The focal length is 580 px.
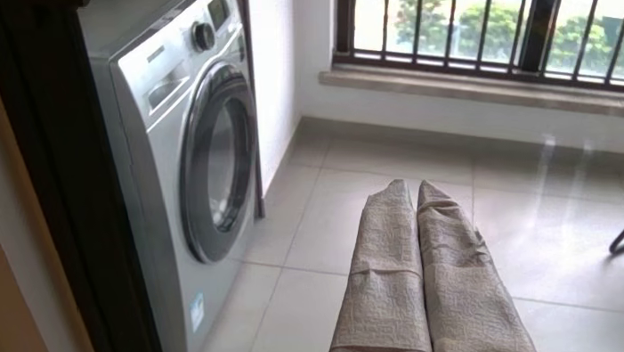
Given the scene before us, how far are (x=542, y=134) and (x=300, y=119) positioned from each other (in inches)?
36.91

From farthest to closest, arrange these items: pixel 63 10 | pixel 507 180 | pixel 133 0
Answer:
pixel 507 180 > pixel 133 0 > pixel 63 10

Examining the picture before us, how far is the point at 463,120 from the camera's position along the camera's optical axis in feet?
7.30

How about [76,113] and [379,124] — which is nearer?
[76,113]

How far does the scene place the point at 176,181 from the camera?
1.19 meters

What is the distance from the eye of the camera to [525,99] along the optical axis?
2.13m

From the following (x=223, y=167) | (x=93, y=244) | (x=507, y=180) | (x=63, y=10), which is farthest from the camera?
(x=507, y=180)

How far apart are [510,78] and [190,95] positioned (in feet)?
4.68

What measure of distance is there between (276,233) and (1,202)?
113.3cm

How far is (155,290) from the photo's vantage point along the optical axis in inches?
49.24

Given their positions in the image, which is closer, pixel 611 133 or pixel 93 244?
pixel 93 244

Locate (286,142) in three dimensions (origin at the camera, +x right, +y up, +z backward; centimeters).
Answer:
(-8.3, 11.3, -213.7)

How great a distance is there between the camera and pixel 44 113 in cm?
75.4

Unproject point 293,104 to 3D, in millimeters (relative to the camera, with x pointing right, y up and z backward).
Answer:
(-58, 251, -2187)

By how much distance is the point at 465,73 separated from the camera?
7.359ft

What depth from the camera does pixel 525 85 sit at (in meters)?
2.18

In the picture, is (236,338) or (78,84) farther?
(236,338)

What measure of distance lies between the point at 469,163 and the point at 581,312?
73.4cm

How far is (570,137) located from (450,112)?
1.532ft

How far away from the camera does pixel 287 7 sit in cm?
202.7

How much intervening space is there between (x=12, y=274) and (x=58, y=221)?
9.2 centimetres

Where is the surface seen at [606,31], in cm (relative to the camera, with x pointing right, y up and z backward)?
(105.8, 51.5, -205.6)

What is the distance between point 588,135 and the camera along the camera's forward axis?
215.1 centimetres
